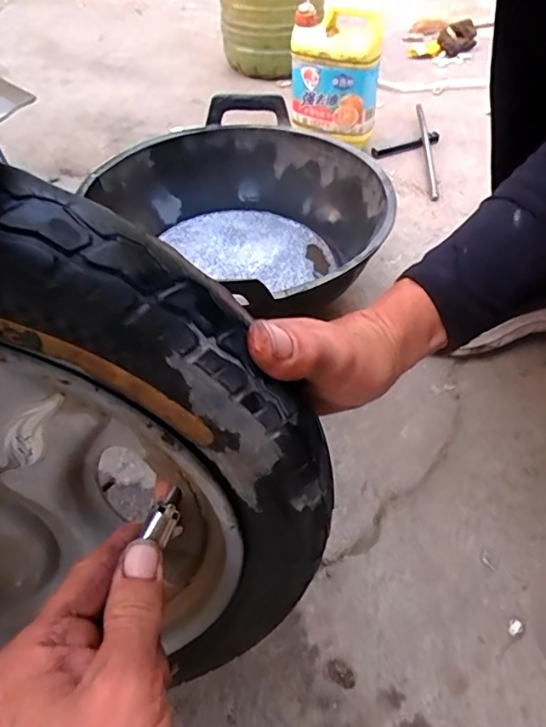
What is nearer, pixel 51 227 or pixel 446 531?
pixel 51 227

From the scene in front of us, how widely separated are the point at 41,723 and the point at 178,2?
1747 millimetres

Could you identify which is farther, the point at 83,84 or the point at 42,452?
the point at 83,84

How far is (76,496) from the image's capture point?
24.3cm

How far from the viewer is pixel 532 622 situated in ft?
1.398

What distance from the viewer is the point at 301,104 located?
877 millimetres

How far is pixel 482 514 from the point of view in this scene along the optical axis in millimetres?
493

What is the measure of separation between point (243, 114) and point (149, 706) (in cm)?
70.6

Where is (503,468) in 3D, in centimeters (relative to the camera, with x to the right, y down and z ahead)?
(23.4, 10.6, 52.5)

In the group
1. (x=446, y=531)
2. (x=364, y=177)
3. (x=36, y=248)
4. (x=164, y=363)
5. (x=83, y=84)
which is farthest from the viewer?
(x=83, y=84)

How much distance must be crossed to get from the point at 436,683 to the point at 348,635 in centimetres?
7.5

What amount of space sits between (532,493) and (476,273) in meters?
0.312

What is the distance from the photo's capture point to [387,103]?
1.022 m

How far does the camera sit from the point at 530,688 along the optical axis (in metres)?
0.404

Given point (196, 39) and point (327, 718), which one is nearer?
point (327, 718)

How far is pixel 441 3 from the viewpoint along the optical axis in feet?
4.615

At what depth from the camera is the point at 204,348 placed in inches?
7.22

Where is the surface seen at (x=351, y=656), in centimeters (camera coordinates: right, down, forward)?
(6.4, 23.8, 42.0)

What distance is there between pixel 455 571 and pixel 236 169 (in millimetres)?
578

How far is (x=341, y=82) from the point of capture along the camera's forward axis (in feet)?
2.702

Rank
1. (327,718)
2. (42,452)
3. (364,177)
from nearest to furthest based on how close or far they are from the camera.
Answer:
1. (42,452)
2. (327,718)
3. (364,177)

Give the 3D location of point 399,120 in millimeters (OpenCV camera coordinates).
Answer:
(238, -459, 979)

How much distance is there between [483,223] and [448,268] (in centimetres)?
4.2
